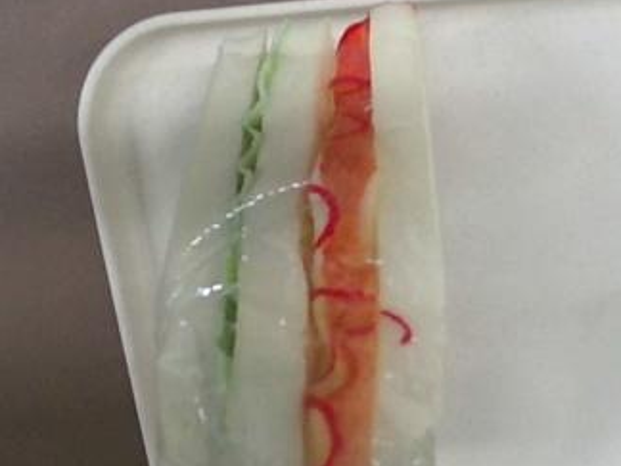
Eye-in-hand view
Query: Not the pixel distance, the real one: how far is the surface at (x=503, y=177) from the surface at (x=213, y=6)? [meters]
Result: 0.101
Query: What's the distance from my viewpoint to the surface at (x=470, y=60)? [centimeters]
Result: 21.5
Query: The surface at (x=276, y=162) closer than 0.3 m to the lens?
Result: Yes
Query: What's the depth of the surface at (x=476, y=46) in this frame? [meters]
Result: 0.214
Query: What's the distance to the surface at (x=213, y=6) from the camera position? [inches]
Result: 8.9
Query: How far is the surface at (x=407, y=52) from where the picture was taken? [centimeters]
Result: 16.7
